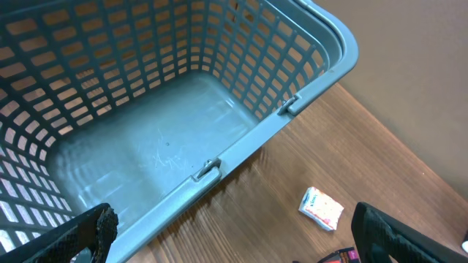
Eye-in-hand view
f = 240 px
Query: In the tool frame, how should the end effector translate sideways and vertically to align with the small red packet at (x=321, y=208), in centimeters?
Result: 16.2 right, 25.0 down
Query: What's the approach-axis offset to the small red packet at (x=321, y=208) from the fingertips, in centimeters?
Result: 26.2
